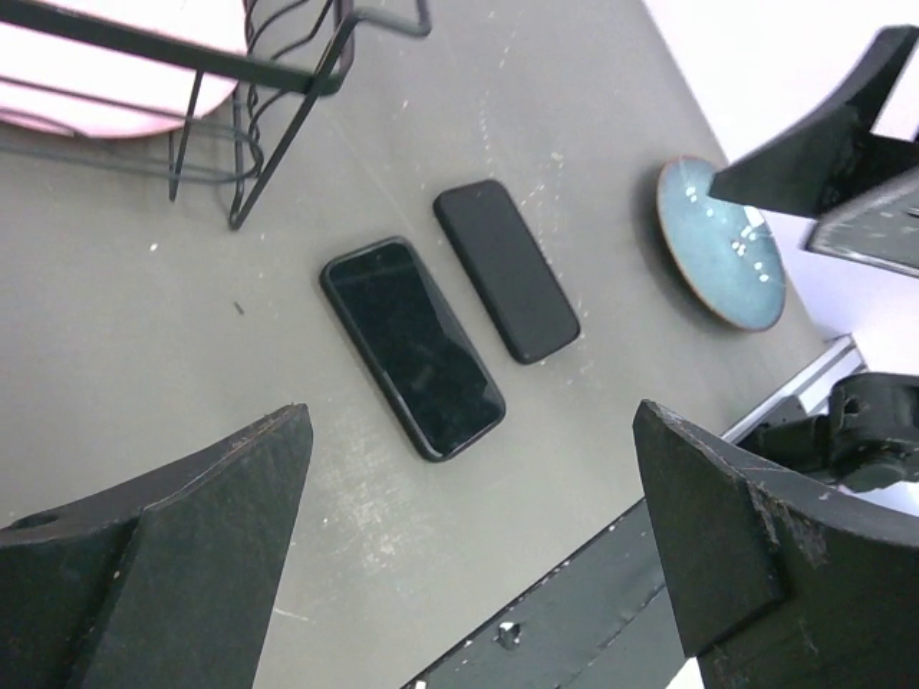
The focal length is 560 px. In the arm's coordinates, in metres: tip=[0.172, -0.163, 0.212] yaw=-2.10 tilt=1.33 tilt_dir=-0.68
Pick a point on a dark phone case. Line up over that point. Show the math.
Dark phone case: at (394, 398)
Spot straight below the gripper: (283, 508)
Gap right in the image: about 0.059 m
Gap up in the image: about 0.073 m
Image right, in the arm's axes = (cos(yaw), sin(yaw)) = (cos(-2.10), sin(-2.10)) = (-0.505, -0.863)
Image up, in the arm's axes = (-sin(yaw), cos(yaw)) = (0.863, -0.505)
Move = gap right * image right + gap up * image up = 0.059 * (-0.505, -0.863) + 0.073 * (0.863, -0.505) = (0.033, -0.088) m
Target = tip + move = (0.172, -0.163) + (0.033, -0.088) = (0.205, -0.251) m
Length of the move = sqrt(0.033^2 + (-0.088)^2) = 0.094 m
Lined up before the move (within 0.02 m)? 0.094 >= 0.02, so no
